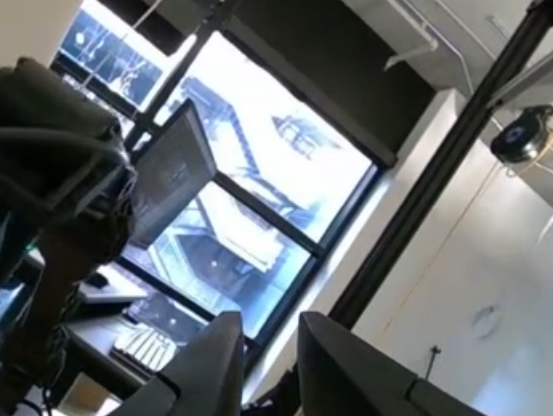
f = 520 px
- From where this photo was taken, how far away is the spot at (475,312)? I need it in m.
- About 3.65 metres.
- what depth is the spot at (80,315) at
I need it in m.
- About 1.18 metres.
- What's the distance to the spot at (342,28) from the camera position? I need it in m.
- About 3.75 metres.
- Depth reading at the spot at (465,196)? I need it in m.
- About 3.62 metres.
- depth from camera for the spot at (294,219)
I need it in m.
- About 3.78 metres.
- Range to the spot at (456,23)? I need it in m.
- About 3.41 metres.
